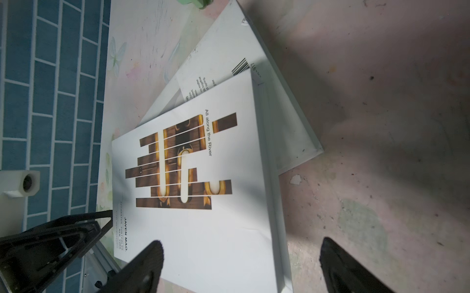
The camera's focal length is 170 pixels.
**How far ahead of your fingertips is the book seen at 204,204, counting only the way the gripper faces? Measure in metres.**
0.058

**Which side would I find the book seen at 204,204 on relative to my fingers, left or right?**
left

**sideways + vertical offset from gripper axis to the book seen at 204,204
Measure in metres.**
left by 0.030, then down by 0.023

